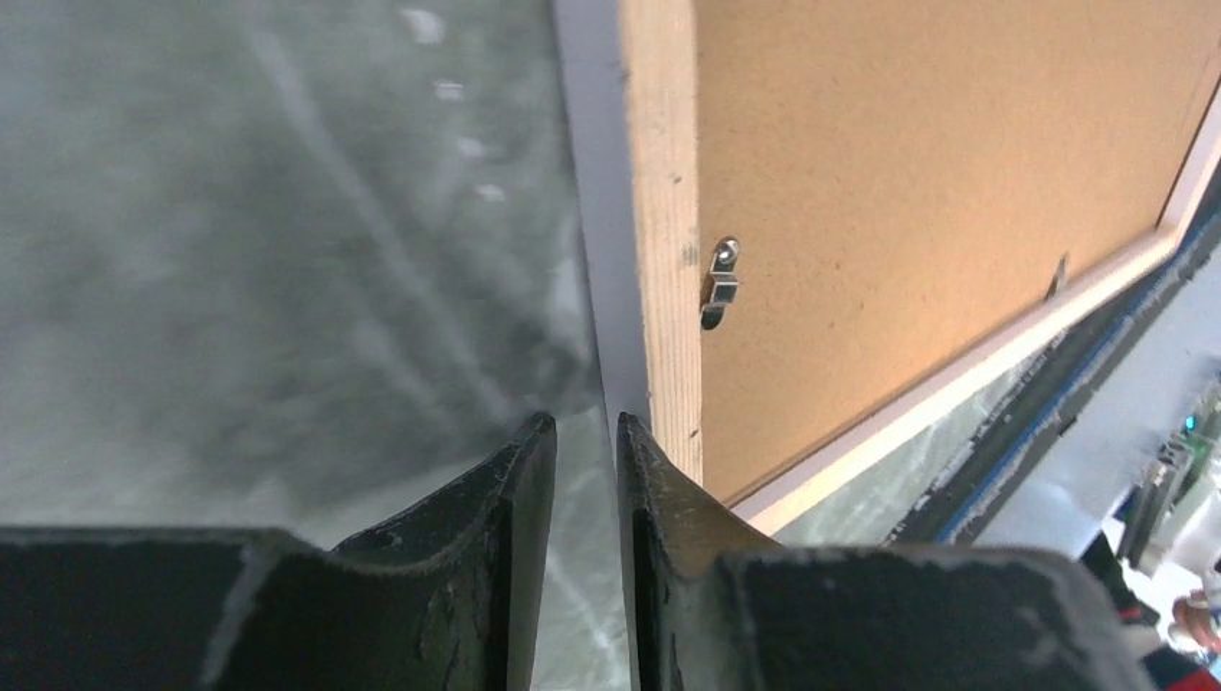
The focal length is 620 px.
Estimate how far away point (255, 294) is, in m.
0.103
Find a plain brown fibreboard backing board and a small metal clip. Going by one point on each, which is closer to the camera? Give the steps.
Plain brown fibreboard backing board: at (948, 140), depth ≈ 19.3 cm
Small metal clip: at (723, 281), depth ≈ 16.0 cm
Compare the depths: 16.0 < 19.3
Closer: small metal clip
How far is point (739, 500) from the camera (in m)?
0.214
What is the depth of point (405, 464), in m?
0.135
